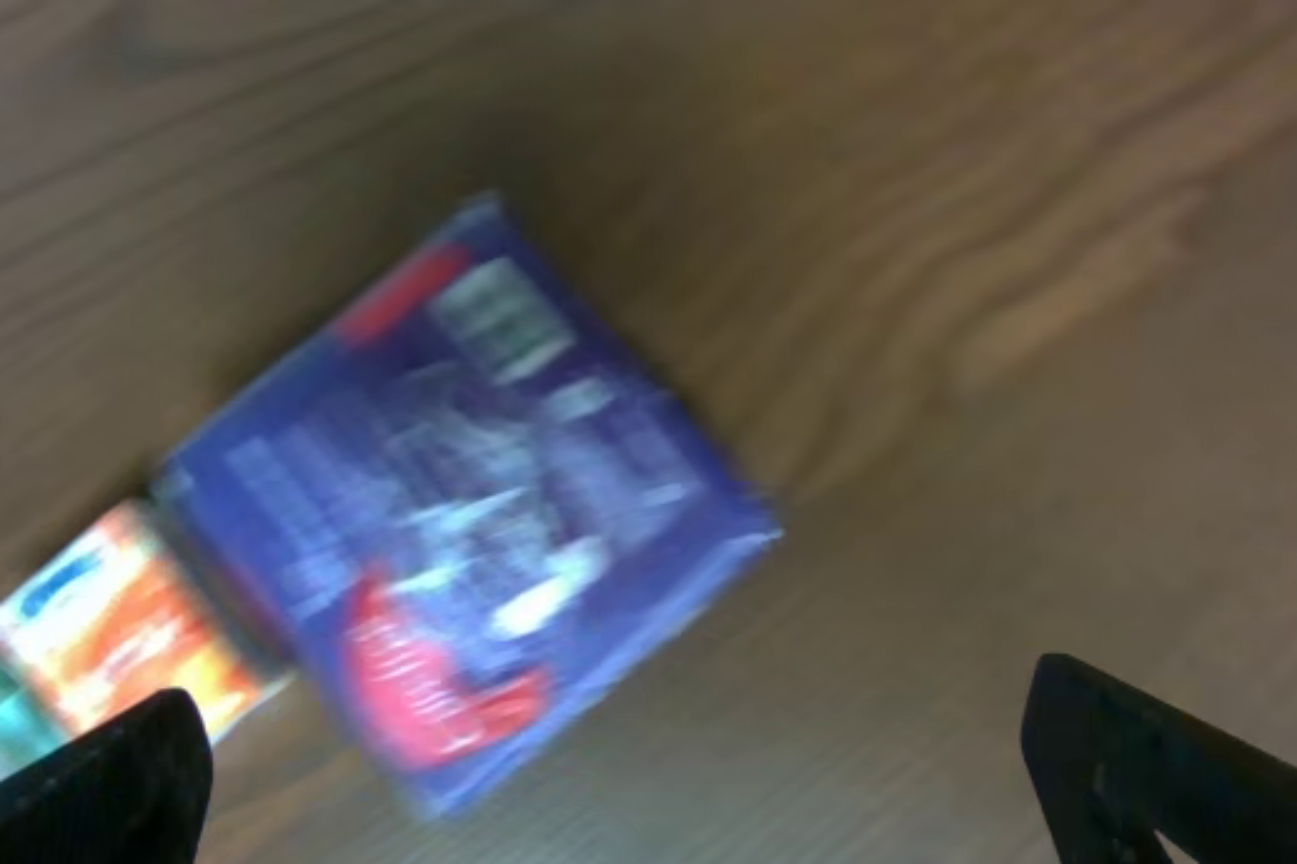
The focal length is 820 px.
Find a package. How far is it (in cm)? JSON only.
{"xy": [469, 509], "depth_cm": 21.1}
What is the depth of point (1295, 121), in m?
0.29
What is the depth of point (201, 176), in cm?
28.7
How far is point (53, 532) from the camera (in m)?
0.27
